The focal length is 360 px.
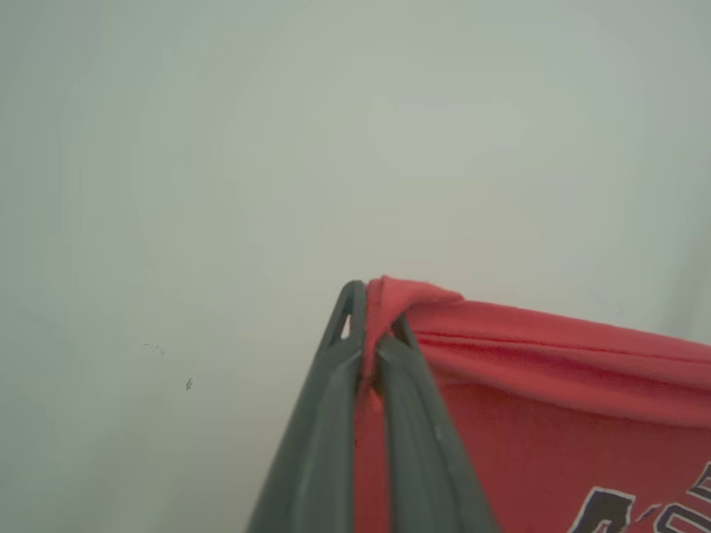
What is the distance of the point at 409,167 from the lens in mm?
423

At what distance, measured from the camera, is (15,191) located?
0.21 meters

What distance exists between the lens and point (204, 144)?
36.3 centimetres

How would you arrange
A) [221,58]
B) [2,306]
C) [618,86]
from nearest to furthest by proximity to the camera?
[2,306] → [221,58] → [618,86]

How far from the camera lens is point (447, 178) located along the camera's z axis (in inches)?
17.06

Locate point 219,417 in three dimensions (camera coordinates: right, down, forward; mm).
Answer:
(-161, 179, 413)

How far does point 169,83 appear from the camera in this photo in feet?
1.13

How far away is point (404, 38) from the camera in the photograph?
1.297 ft

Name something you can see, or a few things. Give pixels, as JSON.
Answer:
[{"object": "garment", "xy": [603, 400]}]

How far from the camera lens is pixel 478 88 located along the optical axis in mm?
414

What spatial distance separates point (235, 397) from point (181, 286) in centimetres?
15.4

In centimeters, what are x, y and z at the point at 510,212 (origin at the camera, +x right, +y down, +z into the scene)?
(19.7, -6.8, 45.7)

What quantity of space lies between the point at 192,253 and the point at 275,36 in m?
0.24

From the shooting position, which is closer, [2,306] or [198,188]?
[2,306]

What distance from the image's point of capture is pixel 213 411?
1.344 ft

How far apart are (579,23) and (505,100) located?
154mm

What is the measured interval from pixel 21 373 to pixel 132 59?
283mm

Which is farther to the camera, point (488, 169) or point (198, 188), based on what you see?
point (488, 169)
